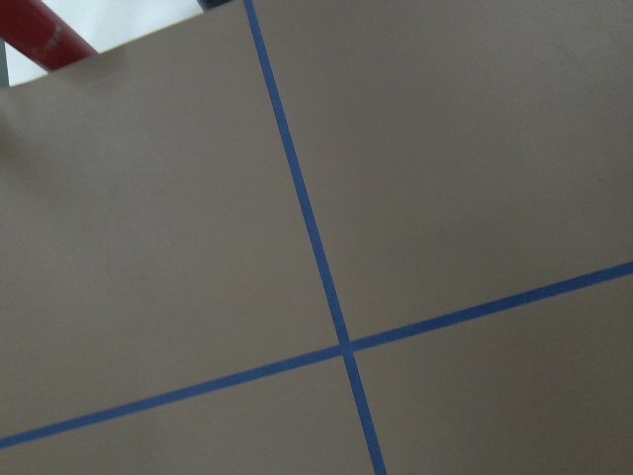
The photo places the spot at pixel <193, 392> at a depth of 43.2 centimetres.
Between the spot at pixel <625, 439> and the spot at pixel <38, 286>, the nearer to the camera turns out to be the spot at pixel <625, 439>.
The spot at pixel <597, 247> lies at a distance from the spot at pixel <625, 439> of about 15.6 centimetres.
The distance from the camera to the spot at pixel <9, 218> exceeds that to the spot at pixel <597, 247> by 11.3 centimetres.
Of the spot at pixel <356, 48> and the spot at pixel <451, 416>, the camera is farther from the spot at pixel <356, 48>.
